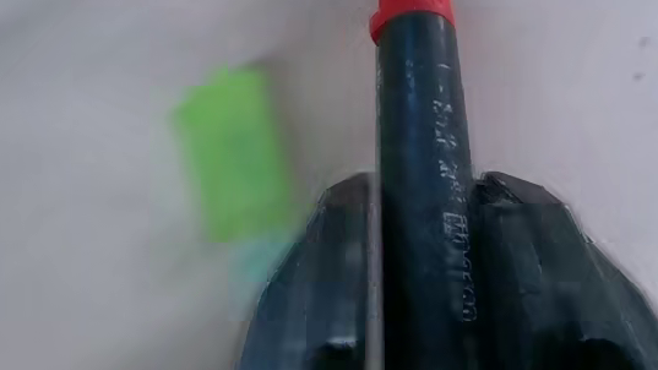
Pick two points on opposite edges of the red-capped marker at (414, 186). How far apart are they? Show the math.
Physical span ≈ 1.6 cm
Edge pixels: (380, 188), (471, 185)
Span in pixels = sqrt((471 - 380)^2 + (188 - 185)^2) = 91 px
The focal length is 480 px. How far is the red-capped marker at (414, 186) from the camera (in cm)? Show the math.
Distance from the camera = focal length * physical span / span in pixels = 480 * 1.6 / 91 = 8.4 cm
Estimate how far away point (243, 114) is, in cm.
11.5
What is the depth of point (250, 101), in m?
0.12
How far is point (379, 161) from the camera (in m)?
0.10
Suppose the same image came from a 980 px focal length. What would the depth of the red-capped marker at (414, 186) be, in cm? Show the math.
Distance from the camera = focal length * physical span / span in pixels = 980 * 1.6 / 91 = 17.2 cm
